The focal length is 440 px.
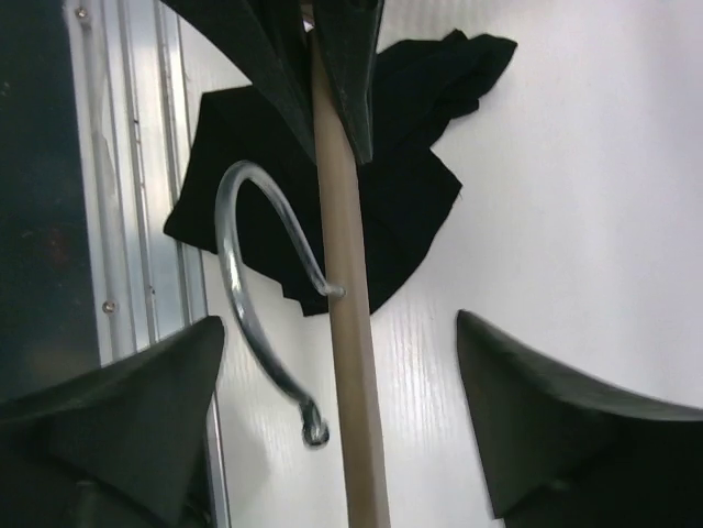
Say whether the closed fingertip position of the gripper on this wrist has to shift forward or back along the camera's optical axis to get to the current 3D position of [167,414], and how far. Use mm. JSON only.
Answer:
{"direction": "back", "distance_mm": 52}

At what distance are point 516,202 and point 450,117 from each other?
9.0 cm

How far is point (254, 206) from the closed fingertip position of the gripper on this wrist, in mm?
216

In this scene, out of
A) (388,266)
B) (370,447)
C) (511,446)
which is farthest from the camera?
(388,266)

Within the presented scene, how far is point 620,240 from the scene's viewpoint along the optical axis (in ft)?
1.195

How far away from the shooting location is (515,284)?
14.20 inches

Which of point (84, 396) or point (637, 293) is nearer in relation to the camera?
point (84, 396)

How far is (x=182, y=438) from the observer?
0.347 ft

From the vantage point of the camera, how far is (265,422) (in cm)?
35.2

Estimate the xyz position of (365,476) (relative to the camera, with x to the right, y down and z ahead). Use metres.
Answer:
(0.003, 0.061, 0.126)

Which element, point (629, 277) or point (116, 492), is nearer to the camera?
point (116, 492)

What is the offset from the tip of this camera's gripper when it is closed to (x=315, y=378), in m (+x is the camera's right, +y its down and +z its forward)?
(-0.026, 0.072, 0.204)

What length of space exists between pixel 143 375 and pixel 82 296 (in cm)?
30.9

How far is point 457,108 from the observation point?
0.353 meters

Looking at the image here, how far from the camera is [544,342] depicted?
0.360 metres

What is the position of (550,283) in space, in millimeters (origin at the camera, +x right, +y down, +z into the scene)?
(165, 13, 362)

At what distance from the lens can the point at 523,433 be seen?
8.3 cm

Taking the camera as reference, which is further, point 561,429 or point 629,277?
point 629,277

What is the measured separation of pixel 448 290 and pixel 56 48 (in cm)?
37.9

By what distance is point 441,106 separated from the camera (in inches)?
13.75

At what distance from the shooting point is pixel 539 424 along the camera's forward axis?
2.99 inches

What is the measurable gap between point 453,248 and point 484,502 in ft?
0.878

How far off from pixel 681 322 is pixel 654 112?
18.1 centimetres

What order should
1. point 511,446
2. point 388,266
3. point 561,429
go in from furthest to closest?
1. point 388,266
2. point 511,446
3. point 561,429

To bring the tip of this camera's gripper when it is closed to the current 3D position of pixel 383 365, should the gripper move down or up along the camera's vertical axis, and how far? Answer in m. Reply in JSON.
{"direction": "down", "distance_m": 0.061}

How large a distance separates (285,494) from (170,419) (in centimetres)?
29.3

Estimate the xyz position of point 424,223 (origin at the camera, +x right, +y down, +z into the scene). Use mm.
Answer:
(56, -35, 346)
